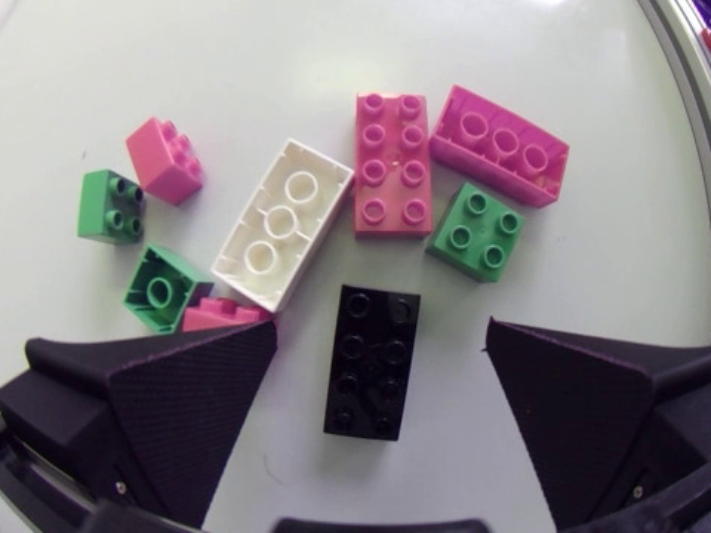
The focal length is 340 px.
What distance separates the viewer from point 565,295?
0.15 meters

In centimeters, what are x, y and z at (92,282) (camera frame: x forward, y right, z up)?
(14.9, -15.1, -1.2)

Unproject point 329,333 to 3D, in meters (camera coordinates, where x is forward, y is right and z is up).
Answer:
(0.147, -0.012, -0.030)

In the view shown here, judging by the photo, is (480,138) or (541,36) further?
(541,36)

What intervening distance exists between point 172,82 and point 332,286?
153 millimetres

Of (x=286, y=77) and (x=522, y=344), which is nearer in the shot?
(x=522, y=344)

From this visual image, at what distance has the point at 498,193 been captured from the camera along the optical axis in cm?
14.9

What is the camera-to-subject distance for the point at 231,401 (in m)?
0.08

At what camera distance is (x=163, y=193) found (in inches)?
5.26

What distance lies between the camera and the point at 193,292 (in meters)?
0.13

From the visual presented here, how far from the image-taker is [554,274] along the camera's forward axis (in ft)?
0.48

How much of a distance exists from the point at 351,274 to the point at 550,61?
17.9 cm

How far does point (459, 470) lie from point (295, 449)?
3.21 inches

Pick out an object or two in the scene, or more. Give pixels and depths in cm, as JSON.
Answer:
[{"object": "black long brick", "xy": [371, 363], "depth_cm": 12.6}, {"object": "white long brick", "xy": [283, 224], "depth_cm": 13.2}]

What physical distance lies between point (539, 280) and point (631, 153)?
4.52 inches

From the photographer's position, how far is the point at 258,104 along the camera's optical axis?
0.505ft

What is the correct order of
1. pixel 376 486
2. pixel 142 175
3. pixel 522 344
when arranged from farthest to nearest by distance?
pixel 376 486 > pixel 142 175 > pixel 522 344

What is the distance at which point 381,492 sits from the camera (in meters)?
0.14
